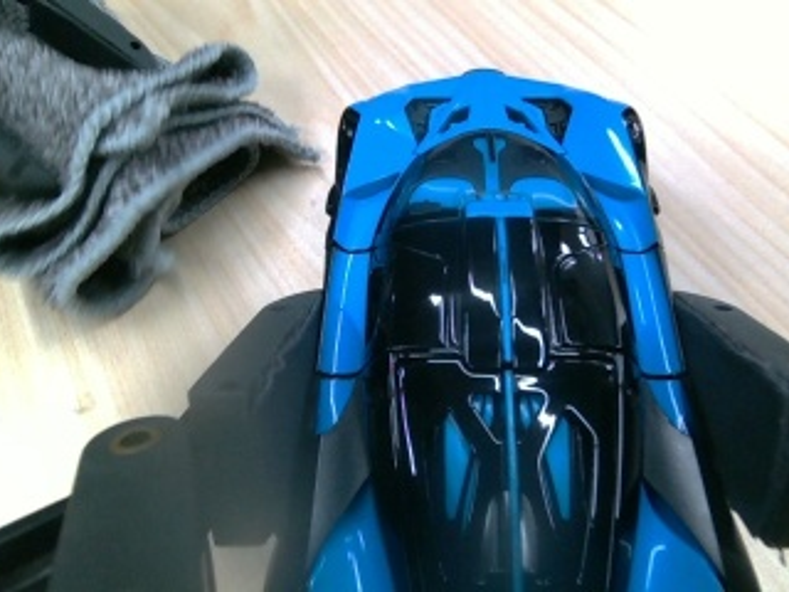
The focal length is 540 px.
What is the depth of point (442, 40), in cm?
20.5
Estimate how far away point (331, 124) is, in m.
0.188
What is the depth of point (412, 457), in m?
0.073
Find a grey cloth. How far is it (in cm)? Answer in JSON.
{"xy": [151, 139], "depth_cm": 13.3}
